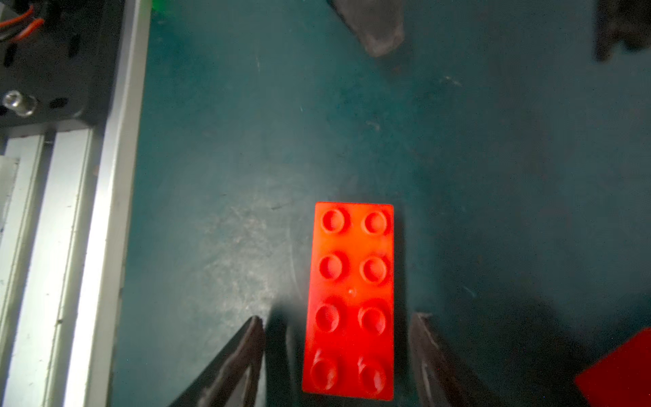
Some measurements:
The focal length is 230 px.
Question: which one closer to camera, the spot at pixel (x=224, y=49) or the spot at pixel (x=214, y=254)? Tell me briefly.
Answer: The spot at pixel (x=214, y=254) is in front.

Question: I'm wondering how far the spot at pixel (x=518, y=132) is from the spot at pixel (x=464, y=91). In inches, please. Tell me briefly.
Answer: About 1.3 inches, straight-line.

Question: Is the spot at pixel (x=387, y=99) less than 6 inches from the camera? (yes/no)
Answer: yes

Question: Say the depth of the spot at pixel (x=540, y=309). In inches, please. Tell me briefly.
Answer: It's about 3.8 inches away.

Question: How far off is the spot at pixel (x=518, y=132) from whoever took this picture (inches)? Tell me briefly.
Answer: Around 4.5 inches.

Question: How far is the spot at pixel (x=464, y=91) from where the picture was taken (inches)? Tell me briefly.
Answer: That's 4.7 inches.

